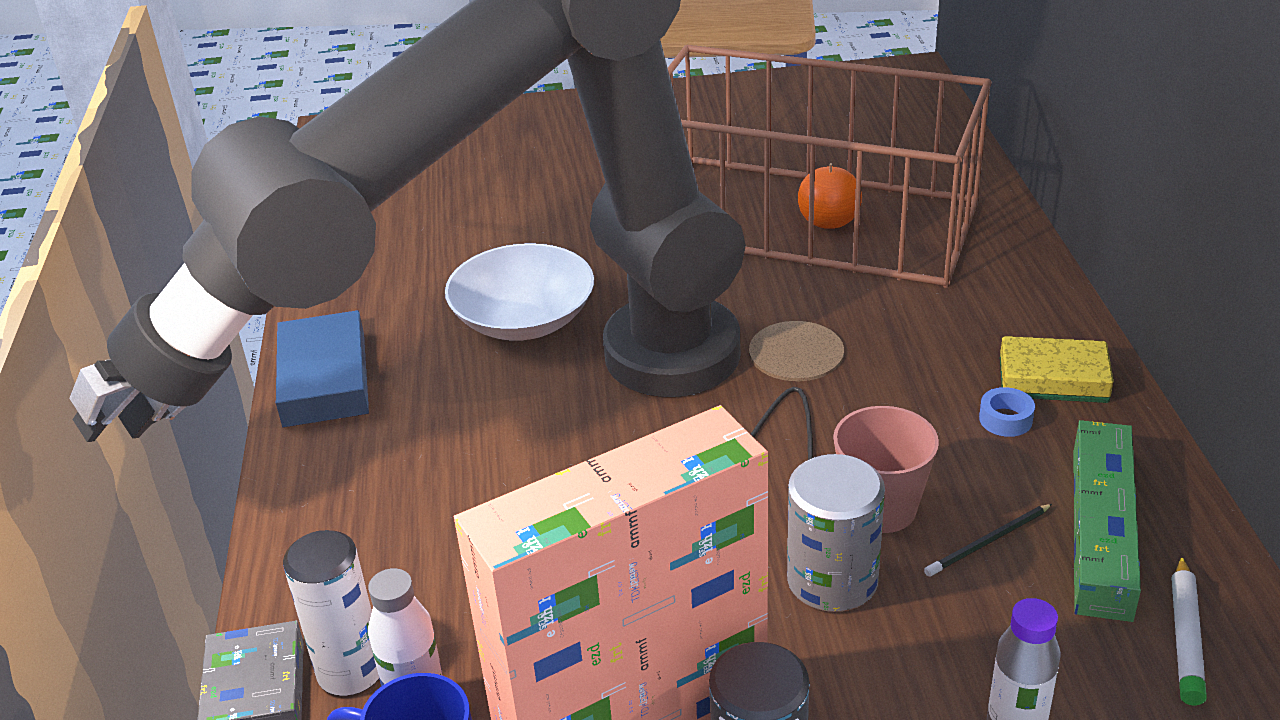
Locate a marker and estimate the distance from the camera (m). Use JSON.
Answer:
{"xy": [1188, 636], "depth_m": 1.072}

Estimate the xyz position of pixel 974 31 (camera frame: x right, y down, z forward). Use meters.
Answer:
(0.416, -0.408, 1.755)

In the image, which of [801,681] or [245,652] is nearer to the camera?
[801,681]

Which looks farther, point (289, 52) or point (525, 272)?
point (289, 52)

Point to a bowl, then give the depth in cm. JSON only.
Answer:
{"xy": [520, 290], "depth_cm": 150.7}

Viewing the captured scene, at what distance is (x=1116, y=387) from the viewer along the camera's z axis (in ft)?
4.38

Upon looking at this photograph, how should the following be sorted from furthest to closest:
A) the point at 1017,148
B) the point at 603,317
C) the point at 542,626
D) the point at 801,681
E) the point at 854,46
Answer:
1. the point at 854,46
2. the point at 1017,148
3. the point at 603,317
4. the point at 801,681
5. the point at 542,626

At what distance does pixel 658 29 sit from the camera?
3.704ft

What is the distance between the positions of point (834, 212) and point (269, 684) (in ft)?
2.61

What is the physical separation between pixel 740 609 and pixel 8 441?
2.081 ft

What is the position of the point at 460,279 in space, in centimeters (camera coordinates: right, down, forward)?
(-18.8, -8.4, 147.9)

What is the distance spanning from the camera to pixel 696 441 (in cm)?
90.3

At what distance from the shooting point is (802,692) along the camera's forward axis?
0.92 metres

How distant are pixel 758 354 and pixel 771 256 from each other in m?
0.17

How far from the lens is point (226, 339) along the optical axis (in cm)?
106.9

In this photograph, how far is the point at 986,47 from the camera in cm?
171.7

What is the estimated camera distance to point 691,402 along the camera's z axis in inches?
53.25

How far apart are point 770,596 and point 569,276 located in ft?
1.57

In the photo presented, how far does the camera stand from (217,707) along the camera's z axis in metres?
1.06
